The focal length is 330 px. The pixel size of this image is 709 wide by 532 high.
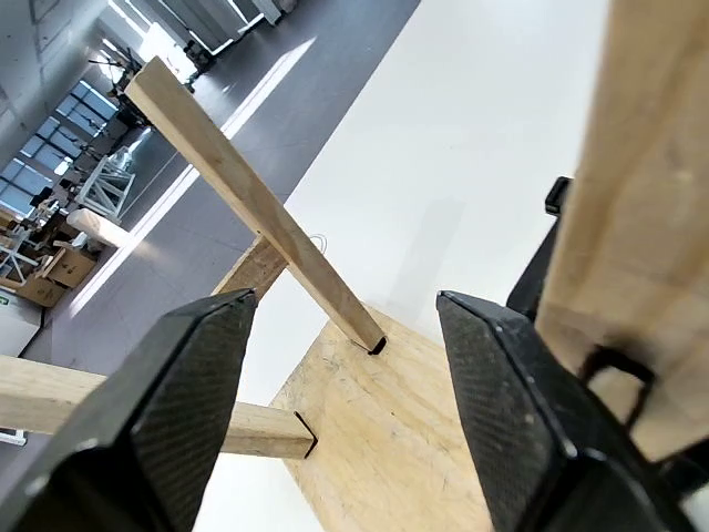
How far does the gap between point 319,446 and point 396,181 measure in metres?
0.289

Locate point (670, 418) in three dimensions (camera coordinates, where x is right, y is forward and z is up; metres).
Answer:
(0.075, 0.079, -0.032)

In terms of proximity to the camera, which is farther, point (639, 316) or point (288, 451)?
point (288, 451)

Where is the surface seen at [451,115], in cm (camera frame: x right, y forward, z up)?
(11.5, 39.5, 19.7)

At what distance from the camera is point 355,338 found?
261 mm

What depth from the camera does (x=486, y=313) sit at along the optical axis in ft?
0.252

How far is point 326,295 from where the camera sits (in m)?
0.219

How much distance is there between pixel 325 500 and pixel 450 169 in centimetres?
31.5

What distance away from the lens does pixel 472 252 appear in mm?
275

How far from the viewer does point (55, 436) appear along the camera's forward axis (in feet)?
0.155

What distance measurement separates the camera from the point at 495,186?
299 mm

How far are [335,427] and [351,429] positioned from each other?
0.017m

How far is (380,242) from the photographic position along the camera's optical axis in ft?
1.151

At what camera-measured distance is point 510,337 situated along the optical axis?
0.067 meters

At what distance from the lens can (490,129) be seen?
13.54 inches

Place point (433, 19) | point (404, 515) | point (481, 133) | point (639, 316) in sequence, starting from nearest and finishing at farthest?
1. point (639, 316)
2. point (404, 515)
3. point (481, 133)
4. point (433, 19)

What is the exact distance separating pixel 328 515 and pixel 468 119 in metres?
0.396

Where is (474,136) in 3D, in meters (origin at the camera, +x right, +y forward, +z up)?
(0.127, 0.352, 0.153)

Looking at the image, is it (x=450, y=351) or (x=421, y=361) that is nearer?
(x=450, y=351)

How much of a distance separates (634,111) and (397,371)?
0.732ft

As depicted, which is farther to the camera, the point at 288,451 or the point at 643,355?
the point at 288,451

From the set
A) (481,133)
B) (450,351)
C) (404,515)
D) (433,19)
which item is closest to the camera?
(450,351)

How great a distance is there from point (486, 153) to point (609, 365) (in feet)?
0.980
